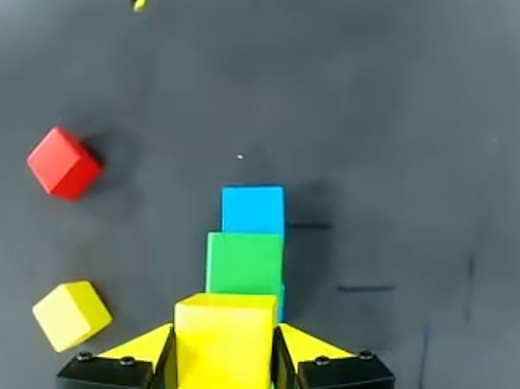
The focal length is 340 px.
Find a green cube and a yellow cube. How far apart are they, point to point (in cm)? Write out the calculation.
Green cube: at (244, 261), depth ≈ 13.2 cm
Yellow cube: at (72, 312), depth ≈ 16.3 cm
Difference across the image ≈ 9.9 cm
Depth difference = 16.3 − 13.2 = 3.1 cm
Total distance = √(difference across the image² + depth difference²) = √(9.9² + 3.1²) = 10.4 cm
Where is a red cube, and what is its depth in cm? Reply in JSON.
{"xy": [61, 162], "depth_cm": 17.6}
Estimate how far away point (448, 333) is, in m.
0.175
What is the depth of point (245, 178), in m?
0.197
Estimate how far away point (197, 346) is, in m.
0.093
